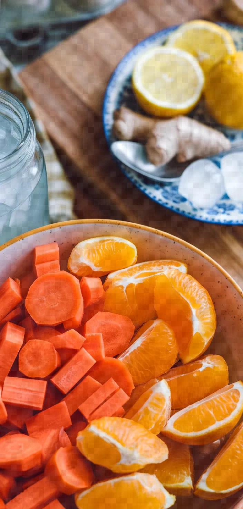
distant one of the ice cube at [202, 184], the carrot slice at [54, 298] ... the ice cube
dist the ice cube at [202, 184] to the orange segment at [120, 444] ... 25cm
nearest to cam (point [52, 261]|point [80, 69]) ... point [52, 261]
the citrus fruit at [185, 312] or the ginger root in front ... the citrus fruit
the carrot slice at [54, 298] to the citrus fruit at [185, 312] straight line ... 9cm
